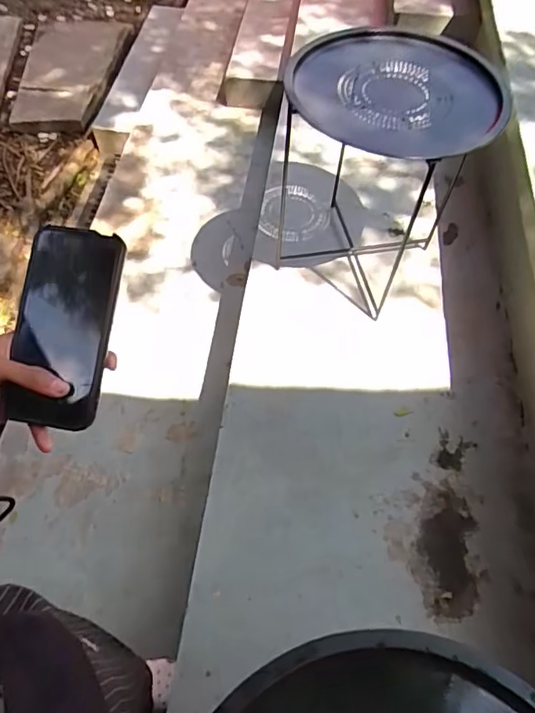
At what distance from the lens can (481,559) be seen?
1.089m

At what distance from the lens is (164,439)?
1510 mm

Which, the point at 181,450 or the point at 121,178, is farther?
the point at 121,178

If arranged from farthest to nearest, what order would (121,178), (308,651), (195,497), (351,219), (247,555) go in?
(121,178), (351,219), (195,497), (247,555), (308,651)

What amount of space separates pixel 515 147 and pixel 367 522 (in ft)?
3.879

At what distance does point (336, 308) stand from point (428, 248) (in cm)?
34.9

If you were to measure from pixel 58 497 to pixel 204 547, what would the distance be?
538 millimetres

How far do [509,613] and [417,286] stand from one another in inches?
32.76

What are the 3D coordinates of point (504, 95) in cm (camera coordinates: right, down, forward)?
(50.4, -55.6, 111.8)

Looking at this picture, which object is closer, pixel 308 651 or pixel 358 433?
pixel 308 651

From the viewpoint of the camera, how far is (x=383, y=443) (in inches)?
47.93

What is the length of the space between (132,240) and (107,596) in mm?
1261

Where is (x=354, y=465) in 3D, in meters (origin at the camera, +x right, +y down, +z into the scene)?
(0.198, 0.247, 1.189)

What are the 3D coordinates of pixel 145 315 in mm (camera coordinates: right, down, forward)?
(-413, -140, 1783)

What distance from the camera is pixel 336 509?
1.135m

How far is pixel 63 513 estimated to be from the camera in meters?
1.391

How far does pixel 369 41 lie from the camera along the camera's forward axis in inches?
50.36

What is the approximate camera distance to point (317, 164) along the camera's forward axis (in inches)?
72.17

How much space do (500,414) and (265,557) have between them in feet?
2.201

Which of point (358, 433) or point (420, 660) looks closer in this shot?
point (420, 660)

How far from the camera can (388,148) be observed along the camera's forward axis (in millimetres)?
1077

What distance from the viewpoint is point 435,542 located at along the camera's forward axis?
1099mm

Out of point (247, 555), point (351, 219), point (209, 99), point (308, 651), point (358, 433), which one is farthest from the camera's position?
point (209, 99)
